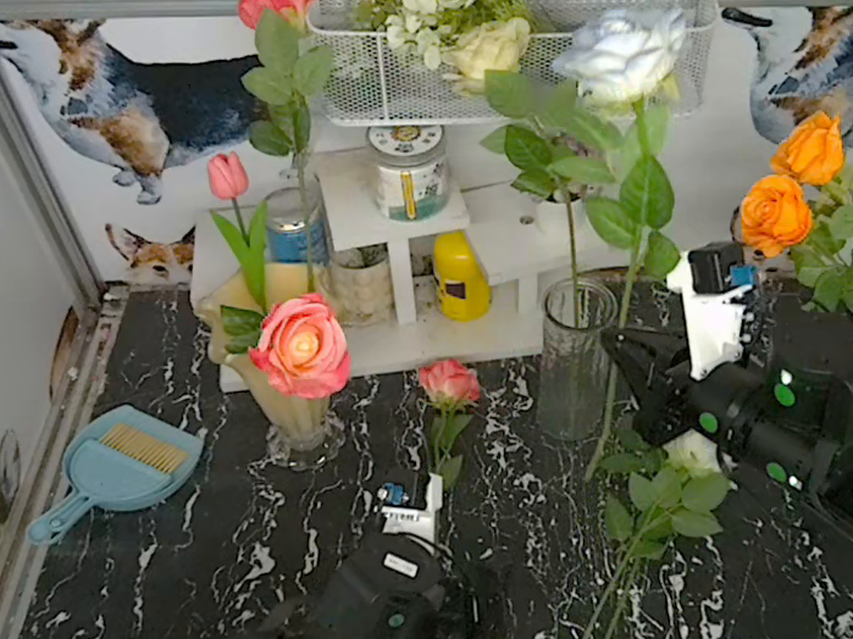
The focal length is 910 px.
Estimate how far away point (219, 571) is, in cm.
97.7
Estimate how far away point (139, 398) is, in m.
1.126
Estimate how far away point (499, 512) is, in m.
1.012
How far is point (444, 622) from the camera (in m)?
0.711
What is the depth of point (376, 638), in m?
0.599
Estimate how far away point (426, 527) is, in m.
0.715
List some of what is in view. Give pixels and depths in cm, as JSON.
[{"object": "teal dustpan with brush", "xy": [131, 456], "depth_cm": 105.1}]
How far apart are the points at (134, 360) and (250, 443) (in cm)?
21.8
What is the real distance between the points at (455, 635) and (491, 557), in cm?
26.7
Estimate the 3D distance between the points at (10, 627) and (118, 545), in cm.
13.1
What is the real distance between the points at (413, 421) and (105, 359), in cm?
42.0
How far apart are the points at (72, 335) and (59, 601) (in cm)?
42.3
